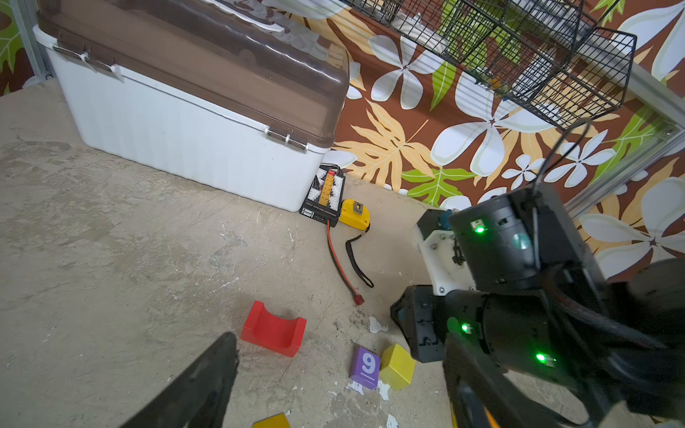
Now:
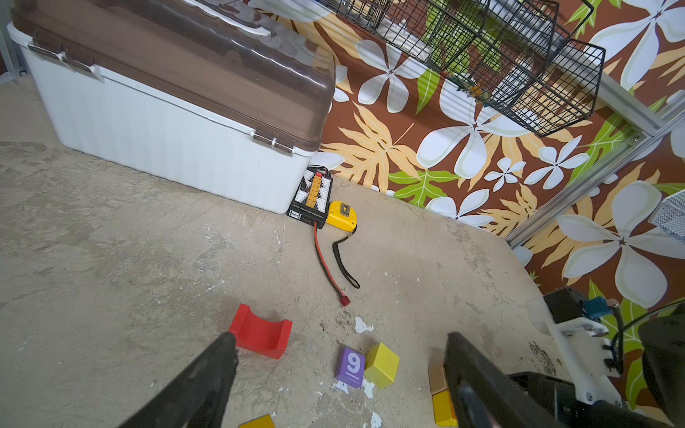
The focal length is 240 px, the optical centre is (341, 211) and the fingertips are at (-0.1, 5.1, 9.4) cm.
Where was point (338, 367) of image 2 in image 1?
[353, 367]
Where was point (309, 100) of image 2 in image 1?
[322, 97]
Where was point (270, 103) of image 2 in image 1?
[283, 99]
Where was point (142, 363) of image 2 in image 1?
[159, 357]
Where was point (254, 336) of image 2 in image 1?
[268, 333]
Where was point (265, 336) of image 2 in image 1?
[279, 334]
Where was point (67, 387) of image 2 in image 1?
[88, 379]
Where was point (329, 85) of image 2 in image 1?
[343, 79]
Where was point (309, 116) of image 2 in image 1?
[322, 112]
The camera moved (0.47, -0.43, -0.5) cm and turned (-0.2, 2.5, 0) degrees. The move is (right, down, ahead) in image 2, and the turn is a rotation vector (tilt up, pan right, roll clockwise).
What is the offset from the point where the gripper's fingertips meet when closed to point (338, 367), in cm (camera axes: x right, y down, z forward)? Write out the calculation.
Same point in image 1: (353, 367)
Lens distortion: small
With the camera's turn undone = (353, 367) rotated by (0.2, -2.5, 0) degrees = (343, 366)
Shift in x = 343 − 338 = 5 px, too small to triangulate
Depth ≈ 28.1 cm
Right of the camera ≈ -0.2 cm
Down from the camera ≈ 17.1 cm
From the fingertips = (right, down, depth) − fingertips = (-0.2, 17.1, 28.1) − (-0.1, 5.1, 9.4) = (-0.1, 12.0, 18.7) cm
Between the fingers? no
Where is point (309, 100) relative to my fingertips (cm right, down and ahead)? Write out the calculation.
Same point in image 1: (322, 97)
Lens distortion: small
With the camera's turn undone = (322, 97) rotated by (0.2, -2.5, 0) degrees = (311, 95)
Shift in y = 95 − 100 = -5 px, too small to triangulate
Depth ≈ 28.5 cm
Right of the camera ≈ -3.8 cm
Down from the camera ≈ -12.3 cm
From the fingertips = (right, down, depth) − fingertips = (-3.8, -12.3, 28.5) − (-0.1, 5.1, 9.4) = (-3.7, -17.4, 19.1) cm
Between the fingers? no
